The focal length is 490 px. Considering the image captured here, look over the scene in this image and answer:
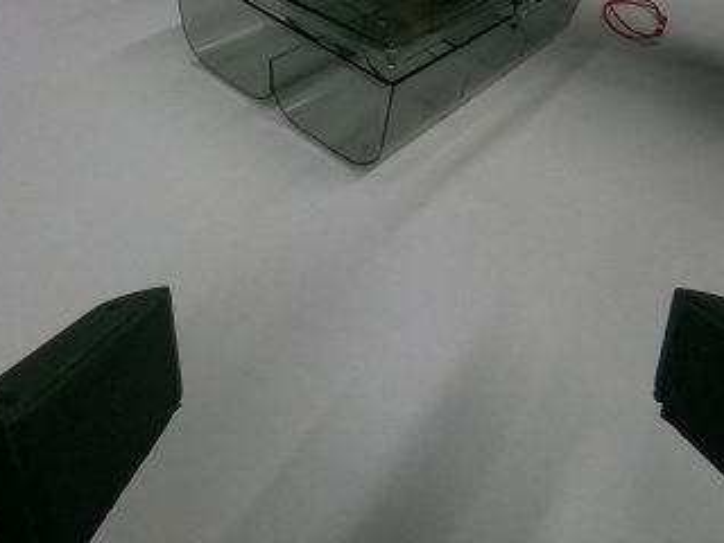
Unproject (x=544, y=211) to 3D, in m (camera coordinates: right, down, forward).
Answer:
(0.080, -0.026, 0.213)

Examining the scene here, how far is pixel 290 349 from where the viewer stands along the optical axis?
0.159m

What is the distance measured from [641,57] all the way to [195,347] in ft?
1.076

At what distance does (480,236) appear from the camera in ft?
0.653

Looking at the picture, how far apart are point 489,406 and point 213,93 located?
0.187 metres

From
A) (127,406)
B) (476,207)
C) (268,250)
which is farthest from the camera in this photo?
(476,207)

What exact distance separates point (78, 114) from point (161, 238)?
0.084 meters

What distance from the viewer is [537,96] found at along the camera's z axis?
270mm

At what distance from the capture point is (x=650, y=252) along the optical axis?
0.205 meters

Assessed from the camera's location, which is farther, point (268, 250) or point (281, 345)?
point (268, 250)

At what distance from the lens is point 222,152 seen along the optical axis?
0.210 meters

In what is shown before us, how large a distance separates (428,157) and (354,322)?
97 millimetres

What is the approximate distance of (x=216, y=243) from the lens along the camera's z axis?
181 millimetres

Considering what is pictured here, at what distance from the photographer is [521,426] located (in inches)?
5.99

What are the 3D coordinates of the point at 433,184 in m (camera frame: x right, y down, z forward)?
(0.031, -0.038, 0.215)

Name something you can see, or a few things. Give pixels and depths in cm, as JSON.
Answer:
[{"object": "box", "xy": [369, 55], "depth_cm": 18.7}]

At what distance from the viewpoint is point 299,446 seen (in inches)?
5.54

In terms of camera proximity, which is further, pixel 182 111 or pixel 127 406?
pixel 182 111
